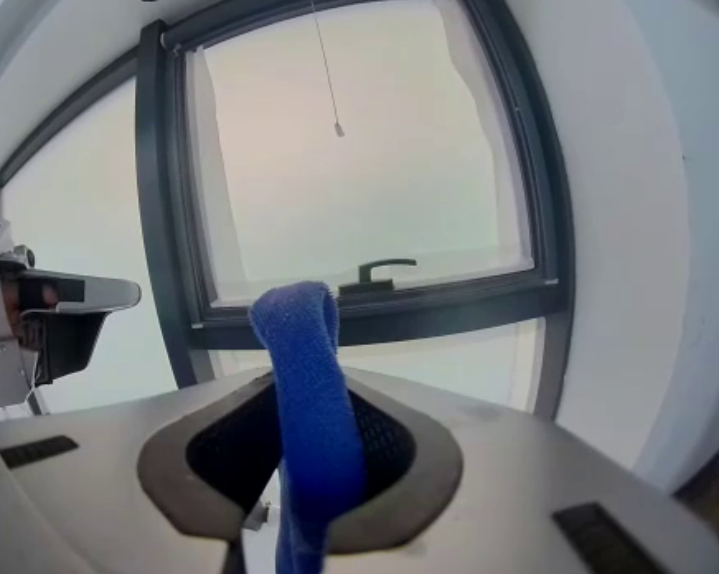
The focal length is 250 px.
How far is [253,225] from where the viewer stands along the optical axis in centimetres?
54.7

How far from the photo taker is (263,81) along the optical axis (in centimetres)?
45.7

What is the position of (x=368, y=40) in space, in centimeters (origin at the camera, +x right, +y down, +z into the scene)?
(5.4, -58.6, 43.5)

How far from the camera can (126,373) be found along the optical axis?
645 mm

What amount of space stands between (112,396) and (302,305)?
1.217m

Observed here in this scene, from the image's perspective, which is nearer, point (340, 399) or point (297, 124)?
point (340, 399)

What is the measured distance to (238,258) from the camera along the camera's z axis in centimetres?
56.7

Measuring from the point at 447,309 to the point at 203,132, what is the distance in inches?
28.84

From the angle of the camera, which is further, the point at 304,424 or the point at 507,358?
the point at 507,358

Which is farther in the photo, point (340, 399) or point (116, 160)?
point (116, 160)

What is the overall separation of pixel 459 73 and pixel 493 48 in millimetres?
103

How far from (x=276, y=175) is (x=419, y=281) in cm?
41.5

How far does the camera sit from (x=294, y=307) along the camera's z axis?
0.297 feet

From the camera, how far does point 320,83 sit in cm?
46.3

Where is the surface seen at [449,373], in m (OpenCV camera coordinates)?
(0.222, 0.212, 0.606)

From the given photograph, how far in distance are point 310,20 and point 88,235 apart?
99.4 cm

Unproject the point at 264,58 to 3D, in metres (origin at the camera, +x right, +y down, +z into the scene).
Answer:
(-0.216, -0.580, 0.439)

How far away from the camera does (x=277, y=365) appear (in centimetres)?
8.4

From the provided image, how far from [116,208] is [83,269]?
0.319 metres

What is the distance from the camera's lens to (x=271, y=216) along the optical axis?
54.3 centimetres

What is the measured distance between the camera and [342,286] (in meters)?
0.548
